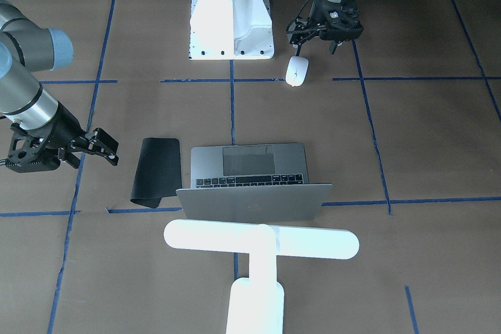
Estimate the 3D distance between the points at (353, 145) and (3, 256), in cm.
91.3
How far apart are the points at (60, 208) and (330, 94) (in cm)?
79.5
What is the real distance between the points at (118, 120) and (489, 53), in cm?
118.7
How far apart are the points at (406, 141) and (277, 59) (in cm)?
45.7
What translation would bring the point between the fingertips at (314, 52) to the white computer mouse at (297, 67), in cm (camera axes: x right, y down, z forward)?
-2.0, -1.7, 17.6
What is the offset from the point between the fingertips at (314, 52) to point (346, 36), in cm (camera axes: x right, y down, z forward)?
3.3, 2.8, -17.0
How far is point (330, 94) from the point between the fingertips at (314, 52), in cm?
19.4
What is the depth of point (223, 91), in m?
0.976
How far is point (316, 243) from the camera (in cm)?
46.4
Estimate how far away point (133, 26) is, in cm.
106.7
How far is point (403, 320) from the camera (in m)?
0.735
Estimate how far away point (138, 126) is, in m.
0.921
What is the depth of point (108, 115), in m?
0.924
